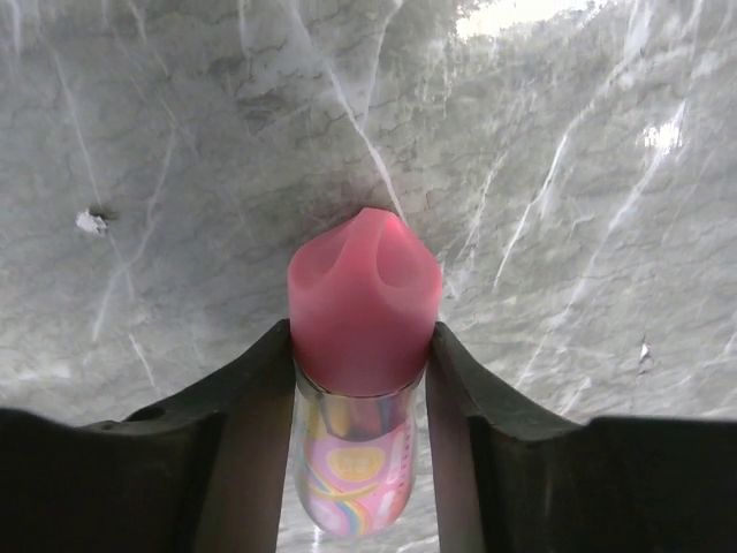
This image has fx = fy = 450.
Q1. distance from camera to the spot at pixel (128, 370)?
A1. 18.1 centimetres

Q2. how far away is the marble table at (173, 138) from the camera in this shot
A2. 12.1 centimetres

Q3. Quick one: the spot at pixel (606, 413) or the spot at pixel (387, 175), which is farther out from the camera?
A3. the spot at pixel (606, 413)

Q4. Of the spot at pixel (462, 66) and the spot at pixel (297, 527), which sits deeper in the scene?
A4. the spot at pixel (297, 527)

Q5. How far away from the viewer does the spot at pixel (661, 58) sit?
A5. 11.1 centimetres

